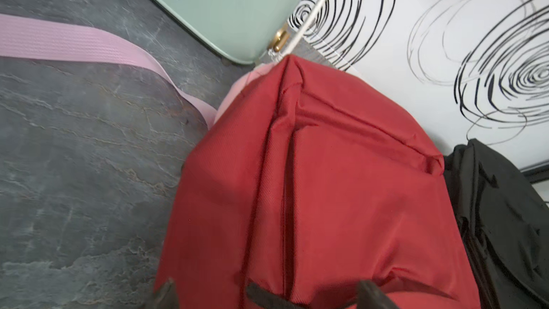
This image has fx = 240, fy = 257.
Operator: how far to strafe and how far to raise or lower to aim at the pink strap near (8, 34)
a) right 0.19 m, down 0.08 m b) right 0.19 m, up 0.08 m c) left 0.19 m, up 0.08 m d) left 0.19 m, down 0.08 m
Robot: c
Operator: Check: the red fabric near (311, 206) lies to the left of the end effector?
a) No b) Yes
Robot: a
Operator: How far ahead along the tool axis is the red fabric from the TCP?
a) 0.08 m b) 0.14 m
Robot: a
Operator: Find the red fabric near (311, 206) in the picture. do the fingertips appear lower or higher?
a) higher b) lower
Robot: b
